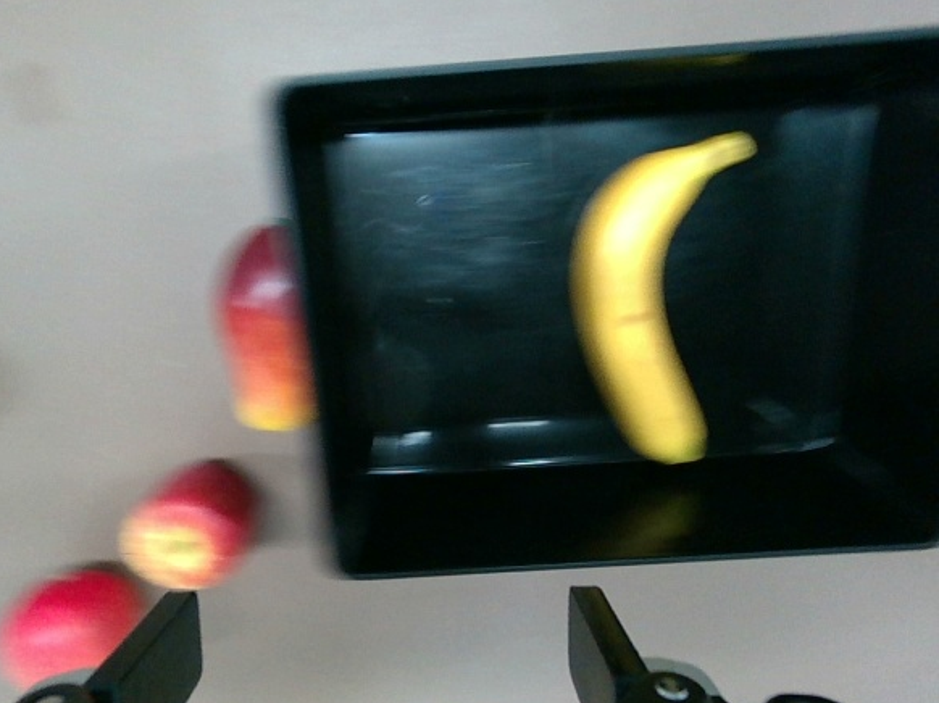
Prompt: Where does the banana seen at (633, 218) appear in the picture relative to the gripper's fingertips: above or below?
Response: In the picture, the banana seen at (633, 218) is above the gripper's fingertips.

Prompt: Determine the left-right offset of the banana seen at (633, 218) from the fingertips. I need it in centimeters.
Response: Looks like 11.9 cm right.

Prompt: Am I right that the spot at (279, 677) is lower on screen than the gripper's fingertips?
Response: Yes.

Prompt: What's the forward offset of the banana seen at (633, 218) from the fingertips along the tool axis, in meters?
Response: Approx. 0.180 m.

